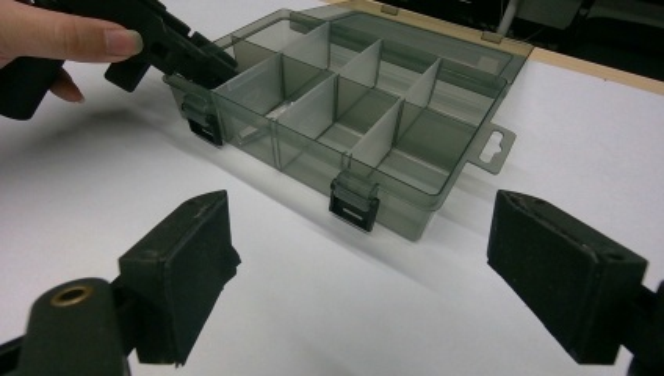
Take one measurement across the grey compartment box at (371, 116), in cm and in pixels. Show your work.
Real size: about 17.2 cm
Edges: (235, 78), (506, 154)
Apparent size = sqrt((506 - 235)^2 + (154 - 78)^2) = 281 px
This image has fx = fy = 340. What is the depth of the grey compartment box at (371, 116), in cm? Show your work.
Distance = focal length * real size / apparent size = 340 * 17.2 / 281 = 20.8 cm
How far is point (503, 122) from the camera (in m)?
0.27
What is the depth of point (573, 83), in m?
0.30
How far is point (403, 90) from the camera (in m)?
0.28
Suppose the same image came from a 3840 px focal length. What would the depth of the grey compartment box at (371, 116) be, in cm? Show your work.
Distance = focal length * real size / apparent size = 3840 * 17.2 / 281 = 235.0 cm
